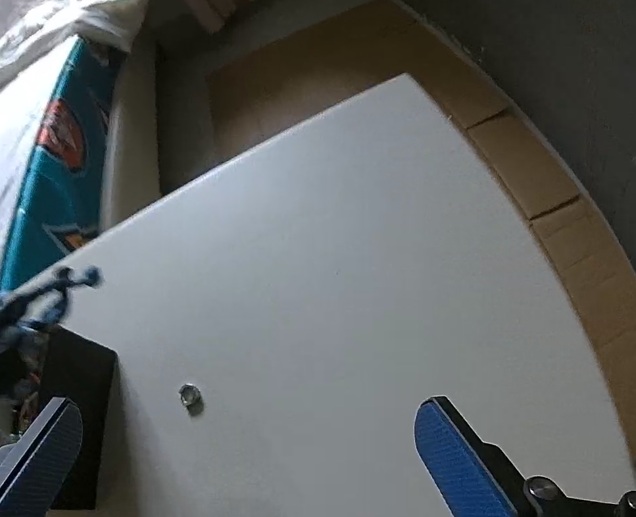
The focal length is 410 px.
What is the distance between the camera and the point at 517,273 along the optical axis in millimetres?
186

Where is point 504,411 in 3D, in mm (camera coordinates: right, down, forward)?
(87, 65, 160)

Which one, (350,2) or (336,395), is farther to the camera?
(350,2)

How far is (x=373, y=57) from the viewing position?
0.987 metres

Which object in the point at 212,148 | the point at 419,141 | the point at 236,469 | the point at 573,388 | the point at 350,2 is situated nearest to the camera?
the point at 573,388

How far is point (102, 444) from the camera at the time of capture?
21.6cm

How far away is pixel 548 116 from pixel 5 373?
2.818ft

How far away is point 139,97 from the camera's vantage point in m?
0.950

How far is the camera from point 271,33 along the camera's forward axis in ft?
3.984

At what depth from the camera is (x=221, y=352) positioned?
0.223 meters

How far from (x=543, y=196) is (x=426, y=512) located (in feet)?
2.185

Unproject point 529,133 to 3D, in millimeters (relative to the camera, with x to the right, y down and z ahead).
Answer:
(444, -257, 729)

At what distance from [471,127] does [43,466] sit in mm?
875

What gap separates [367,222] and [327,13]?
123.6 cm

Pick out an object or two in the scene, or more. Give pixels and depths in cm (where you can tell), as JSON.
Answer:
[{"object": "small silver ring", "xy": [189, 396]}, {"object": "floor", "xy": [569, 230], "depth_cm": 61.4}]

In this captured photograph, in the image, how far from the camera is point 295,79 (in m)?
1.047

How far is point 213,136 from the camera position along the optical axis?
104.3 centimetres

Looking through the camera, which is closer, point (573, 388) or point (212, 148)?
point (573, 388)
